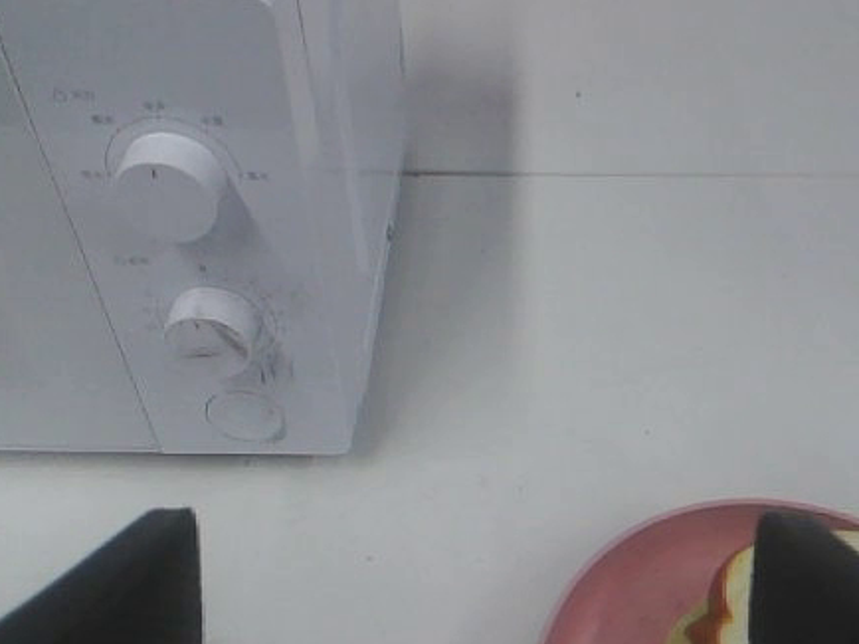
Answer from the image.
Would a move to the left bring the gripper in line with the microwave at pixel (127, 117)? Yep
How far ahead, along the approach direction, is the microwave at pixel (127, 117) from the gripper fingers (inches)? Around 10 in
